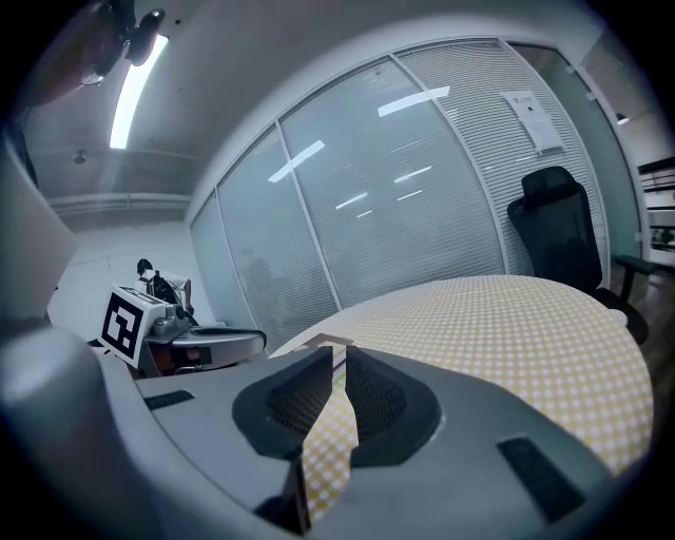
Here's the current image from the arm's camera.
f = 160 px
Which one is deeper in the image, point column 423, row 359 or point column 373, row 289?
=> The farther one is point column 373, row 289.
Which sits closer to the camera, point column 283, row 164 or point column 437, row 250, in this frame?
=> Point column 437, row 250, by the look of it.
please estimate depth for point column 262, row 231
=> Around 128.5 centimetres.
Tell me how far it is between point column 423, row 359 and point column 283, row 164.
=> Straight line: 144.8 centimetres.
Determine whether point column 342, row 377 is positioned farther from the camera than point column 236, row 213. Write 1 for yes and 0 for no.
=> 0
